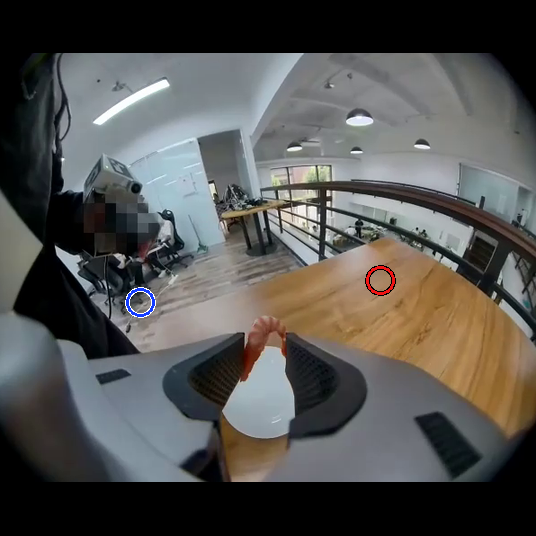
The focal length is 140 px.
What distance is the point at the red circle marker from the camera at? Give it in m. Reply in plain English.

From the viewpoint of this photo, the point at the red circle marker is 0.30 m away.

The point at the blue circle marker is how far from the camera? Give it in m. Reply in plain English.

Measured from the camera, the point at the blue circle marker is 1.40 m away.

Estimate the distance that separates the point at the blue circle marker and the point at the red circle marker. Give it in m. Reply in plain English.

The vector from the point at the blue circle marker to the point at the red circle marker has a length of 2.36 m.

